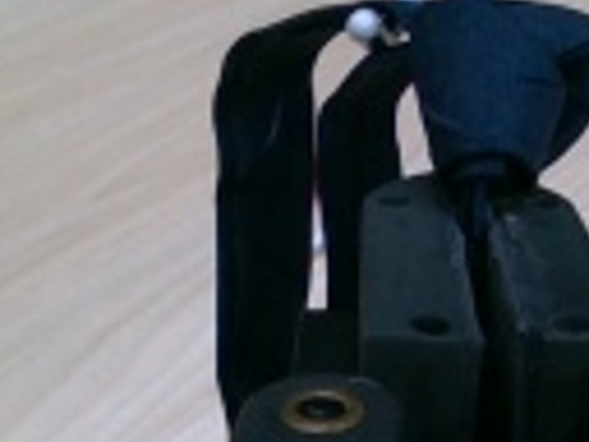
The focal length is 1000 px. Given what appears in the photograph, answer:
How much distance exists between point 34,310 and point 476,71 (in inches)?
11.01

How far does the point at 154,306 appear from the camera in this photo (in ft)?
1.219

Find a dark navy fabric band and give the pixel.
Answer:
(499, 94)

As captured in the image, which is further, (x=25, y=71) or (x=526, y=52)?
(x=25, y=71)

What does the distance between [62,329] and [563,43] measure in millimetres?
274

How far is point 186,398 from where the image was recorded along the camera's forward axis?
0.344 meters

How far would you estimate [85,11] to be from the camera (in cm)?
49.5

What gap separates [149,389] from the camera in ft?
1.141

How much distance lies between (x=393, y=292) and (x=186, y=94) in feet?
1.213

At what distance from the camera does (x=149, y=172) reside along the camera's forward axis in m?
0.418

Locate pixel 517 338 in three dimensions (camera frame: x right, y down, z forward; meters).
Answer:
(0.019, 0.010, 0.085)

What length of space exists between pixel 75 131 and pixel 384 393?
0.375 meters

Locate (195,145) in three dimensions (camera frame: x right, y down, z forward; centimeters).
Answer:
(-4.0, -3.2, 42.9)

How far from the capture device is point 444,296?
0.091 meters

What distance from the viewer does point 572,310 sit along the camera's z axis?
86 mm

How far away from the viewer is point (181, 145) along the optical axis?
1.408 ft
